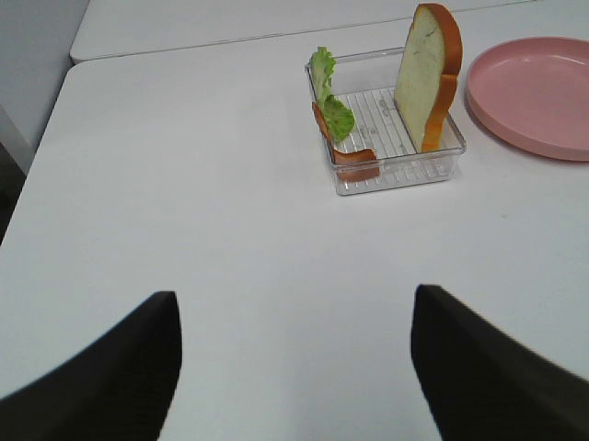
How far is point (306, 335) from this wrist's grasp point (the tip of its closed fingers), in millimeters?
271

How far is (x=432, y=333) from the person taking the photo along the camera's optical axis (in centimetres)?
10.6

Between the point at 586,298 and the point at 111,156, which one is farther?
the point at 111,156

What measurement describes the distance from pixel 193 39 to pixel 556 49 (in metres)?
0.509

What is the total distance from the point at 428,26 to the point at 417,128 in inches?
4.18

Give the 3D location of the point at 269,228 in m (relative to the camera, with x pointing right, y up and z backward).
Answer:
(-0.024, -0.028, -0.457)

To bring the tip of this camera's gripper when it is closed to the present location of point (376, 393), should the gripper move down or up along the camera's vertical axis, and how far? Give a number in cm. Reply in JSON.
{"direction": "down", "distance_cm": 11.4}

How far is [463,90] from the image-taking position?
0.578 metres

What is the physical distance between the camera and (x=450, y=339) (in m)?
0.096

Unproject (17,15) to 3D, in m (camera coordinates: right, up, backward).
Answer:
(-0.346, 0.233, -0.575)

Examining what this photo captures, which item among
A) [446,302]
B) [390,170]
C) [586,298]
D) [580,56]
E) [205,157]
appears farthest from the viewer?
[580,56]

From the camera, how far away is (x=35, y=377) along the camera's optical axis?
1.224ft

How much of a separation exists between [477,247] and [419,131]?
14.5 cm

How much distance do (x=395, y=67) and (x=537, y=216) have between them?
0.824 ft

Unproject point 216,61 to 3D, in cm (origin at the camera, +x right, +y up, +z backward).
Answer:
(-11.1, 20.4, -66.5)

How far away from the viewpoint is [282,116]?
22.52 inches

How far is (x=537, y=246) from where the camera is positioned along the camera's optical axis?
0.419 m

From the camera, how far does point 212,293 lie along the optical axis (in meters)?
0.412

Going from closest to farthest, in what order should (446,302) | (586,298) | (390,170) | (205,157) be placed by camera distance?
(446,302)
(586,298)
(390,170)
(205,157)

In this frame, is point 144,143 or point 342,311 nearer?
point 342,311

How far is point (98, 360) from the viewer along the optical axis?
0.273ft

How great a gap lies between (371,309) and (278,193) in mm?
162

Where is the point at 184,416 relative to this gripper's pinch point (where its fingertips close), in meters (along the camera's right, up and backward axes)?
(-0.081, -0.131, -0.223)

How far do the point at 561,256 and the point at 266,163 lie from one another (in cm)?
30.6

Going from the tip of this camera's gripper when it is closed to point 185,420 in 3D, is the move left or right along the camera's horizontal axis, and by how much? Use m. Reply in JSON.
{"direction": "left", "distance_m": 0.080}

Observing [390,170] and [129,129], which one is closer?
[390,170]

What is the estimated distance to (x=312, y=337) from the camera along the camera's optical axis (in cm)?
37.7
